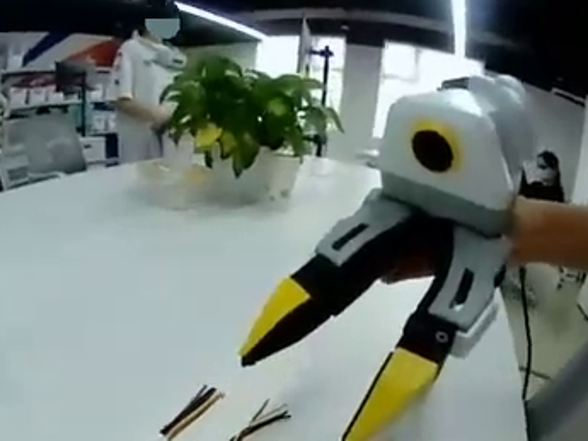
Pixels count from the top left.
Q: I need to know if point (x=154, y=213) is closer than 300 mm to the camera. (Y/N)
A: N.
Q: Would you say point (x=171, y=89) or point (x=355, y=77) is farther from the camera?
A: Point (x=355, y=77) is deeper.
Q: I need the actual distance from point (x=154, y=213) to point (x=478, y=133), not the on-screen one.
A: Around 601 mm, point to point.
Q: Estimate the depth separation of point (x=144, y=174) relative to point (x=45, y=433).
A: 609 mm, approximately.
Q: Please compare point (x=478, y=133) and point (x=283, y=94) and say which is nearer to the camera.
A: That's point (x=478, y=133).
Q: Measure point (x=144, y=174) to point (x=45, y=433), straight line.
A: Looks like 680 mm.
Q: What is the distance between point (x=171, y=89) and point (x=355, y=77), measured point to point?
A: Roughly 5086 mm in a straight line.
